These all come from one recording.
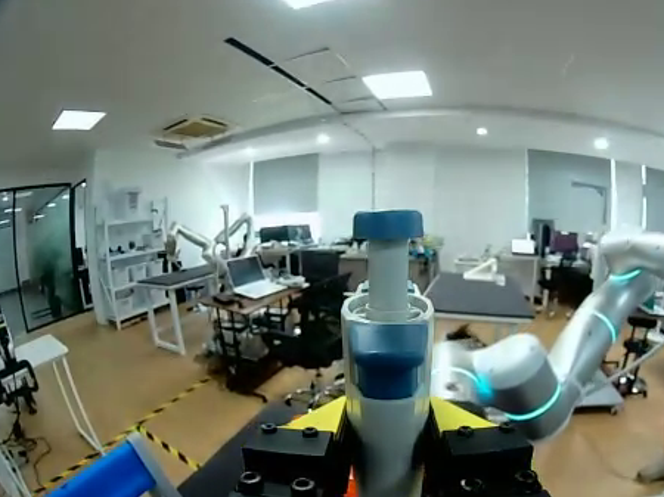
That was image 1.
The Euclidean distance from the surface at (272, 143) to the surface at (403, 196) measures 7.7ft.
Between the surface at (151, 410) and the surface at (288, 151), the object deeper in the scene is the surface at (288, 151).
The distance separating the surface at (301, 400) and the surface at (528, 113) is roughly 12.2ft.
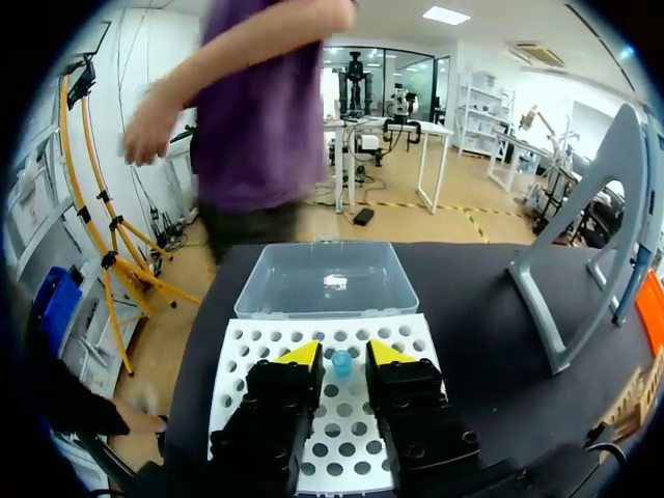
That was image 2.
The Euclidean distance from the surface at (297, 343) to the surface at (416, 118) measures 19.6ft.
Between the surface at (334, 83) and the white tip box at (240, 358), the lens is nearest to the white tip box at (240, 358).
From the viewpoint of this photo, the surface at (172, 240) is 5.1ft away.
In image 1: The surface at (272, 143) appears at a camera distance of 15.6ft.
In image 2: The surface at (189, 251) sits 4.9ft from the camera.
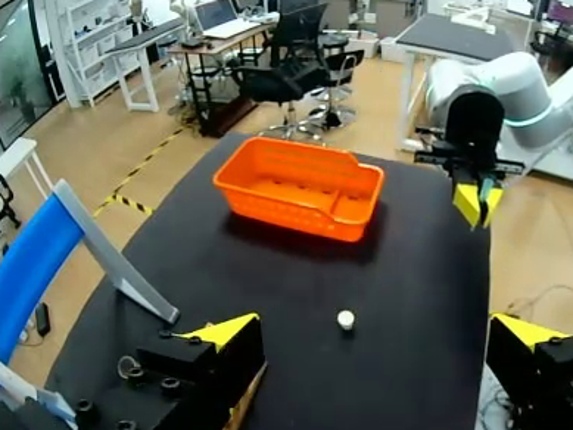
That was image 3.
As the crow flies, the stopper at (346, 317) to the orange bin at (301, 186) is 1.0ft.
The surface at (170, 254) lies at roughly 1.9ft from the camera.
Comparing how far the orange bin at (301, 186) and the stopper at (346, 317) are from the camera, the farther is the orange bin.
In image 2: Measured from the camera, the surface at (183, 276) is 4.2ft away.
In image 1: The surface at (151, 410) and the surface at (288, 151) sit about 15.1ft from each other.
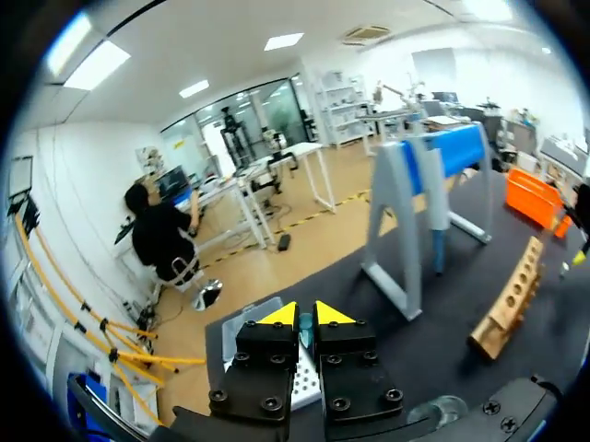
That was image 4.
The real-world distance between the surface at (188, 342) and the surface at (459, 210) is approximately 6.1ft.
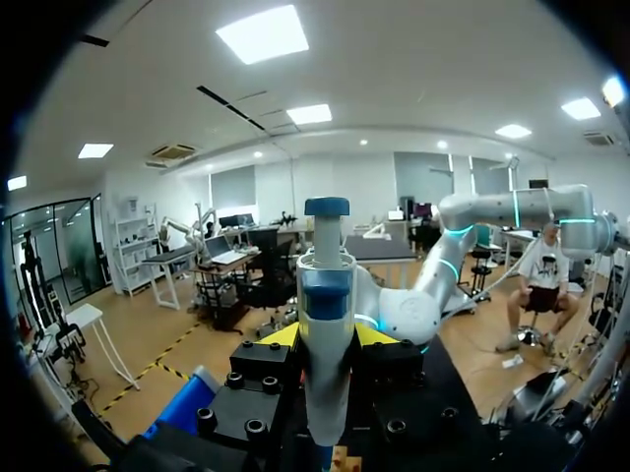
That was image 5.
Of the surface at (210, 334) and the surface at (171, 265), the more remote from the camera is the surface at (171, 265).
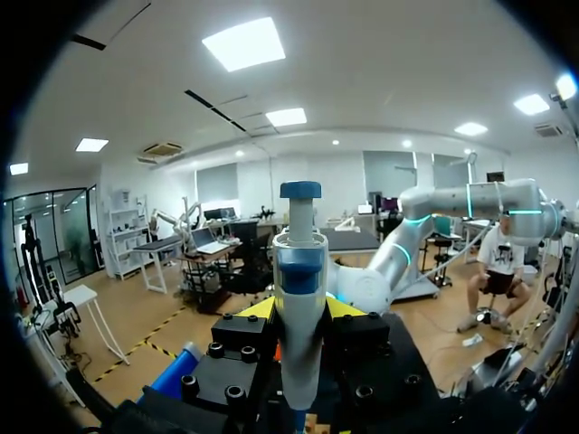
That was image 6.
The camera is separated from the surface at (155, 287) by 8.0ft.
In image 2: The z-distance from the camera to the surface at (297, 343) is 0.4ft.
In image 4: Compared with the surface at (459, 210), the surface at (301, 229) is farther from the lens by 5.1ft.
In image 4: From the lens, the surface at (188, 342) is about 3.9ft away.
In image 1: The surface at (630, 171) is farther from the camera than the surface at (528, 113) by 2.1ft.
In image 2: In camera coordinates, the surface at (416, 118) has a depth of 14.8ft.
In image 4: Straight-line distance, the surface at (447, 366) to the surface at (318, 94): 16.2ft.
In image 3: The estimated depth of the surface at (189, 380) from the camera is 0.2ft.
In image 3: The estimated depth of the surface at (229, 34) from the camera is 6.0ft.
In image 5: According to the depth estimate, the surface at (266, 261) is 6.3ft from the camera.
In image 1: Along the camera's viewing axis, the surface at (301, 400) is 6.8ft out.
